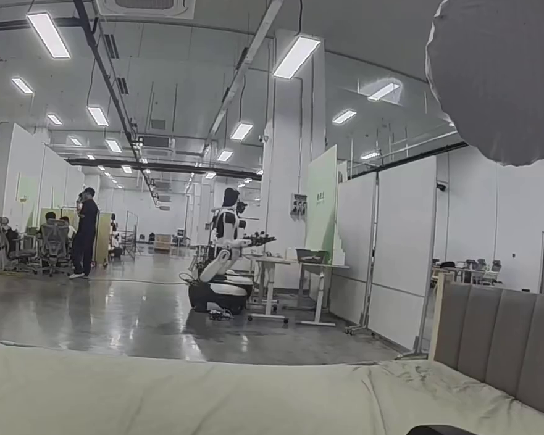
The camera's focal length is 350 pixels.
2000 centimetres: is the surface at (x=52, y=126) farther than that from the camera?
no
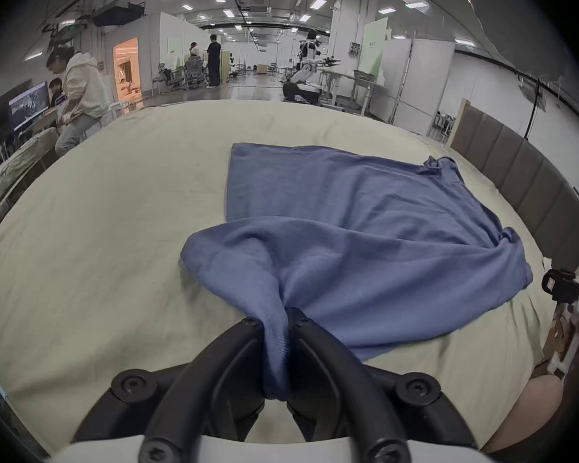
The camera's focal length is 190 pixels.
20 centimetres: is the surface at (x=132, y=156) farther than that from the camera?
yes
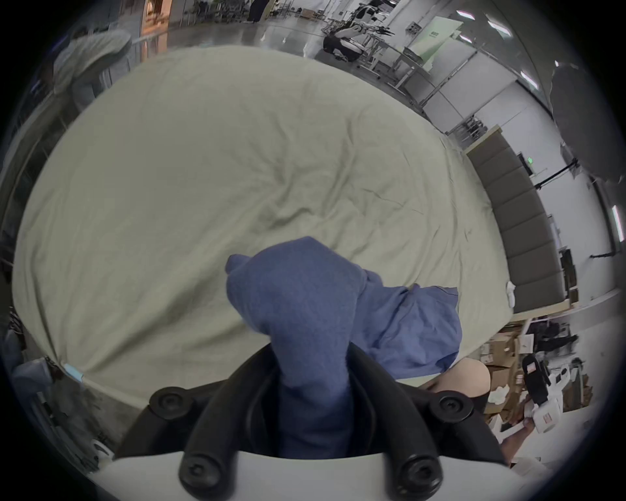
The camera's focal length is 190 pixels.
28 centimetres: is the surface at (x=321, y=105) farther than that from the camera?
yes
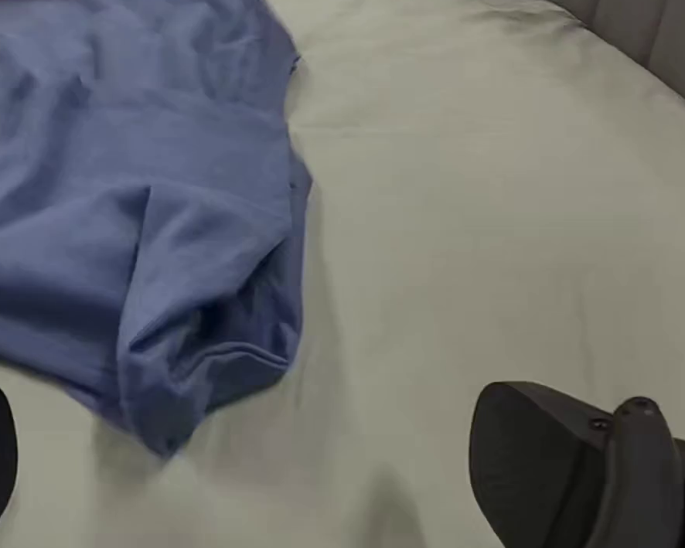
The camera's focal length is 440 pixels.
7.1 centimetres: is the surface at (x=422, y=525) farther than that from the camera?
yes
